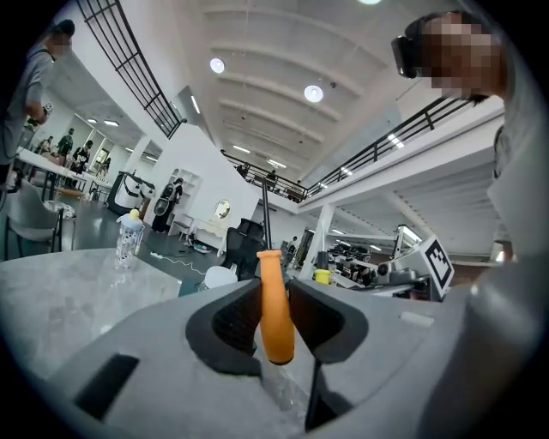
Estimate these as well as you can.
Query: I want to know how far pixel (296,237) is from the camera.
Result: Approximately 5.6 metres
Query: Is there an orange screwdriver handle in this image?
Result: Yes
